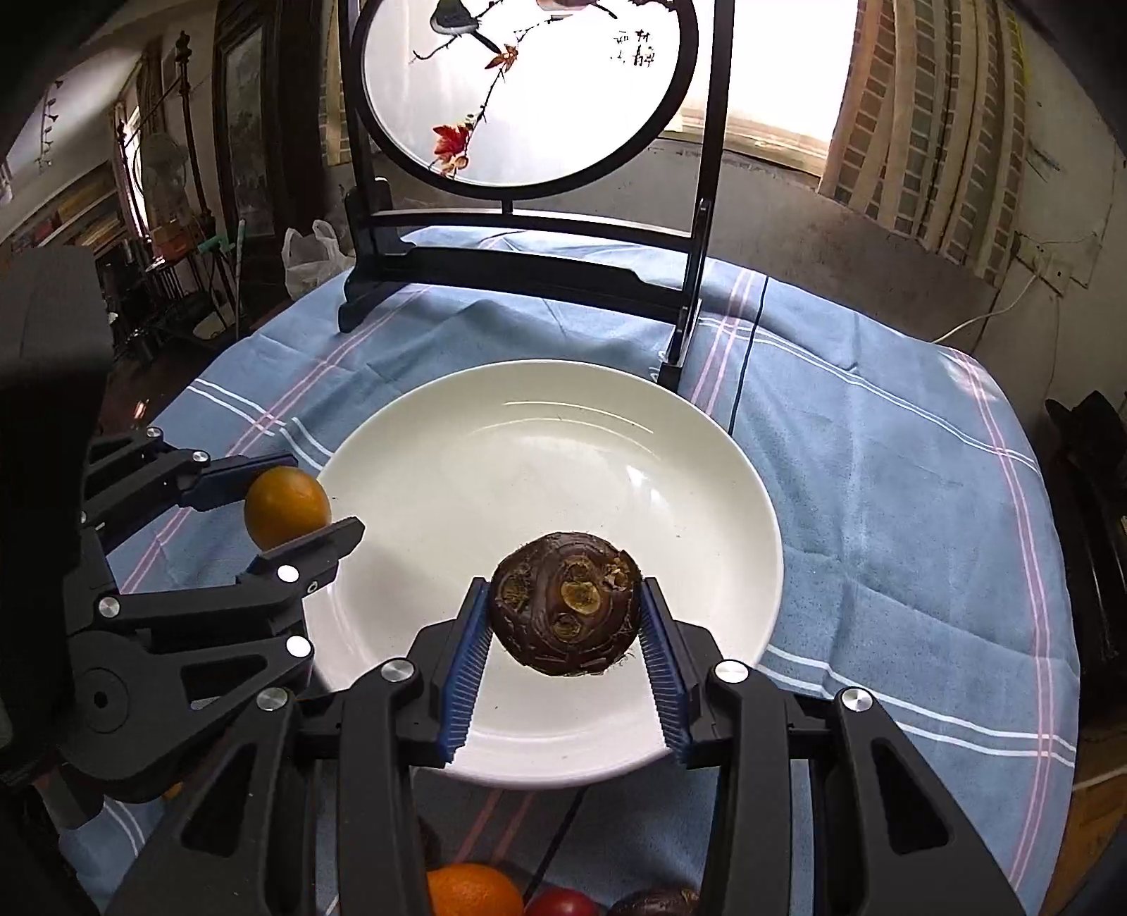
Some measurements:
[request] Would the horizontal pixel coordinate of the centre be smaller than that of the orange located at x=287, y=504?
[reply] No.
[request] Which direction word would guide someone correctly about where the orange located at x=287, y=504 is relative to the dark brown wrinkled fruit located at x=565, y=599, left or right?
[reply] Left.
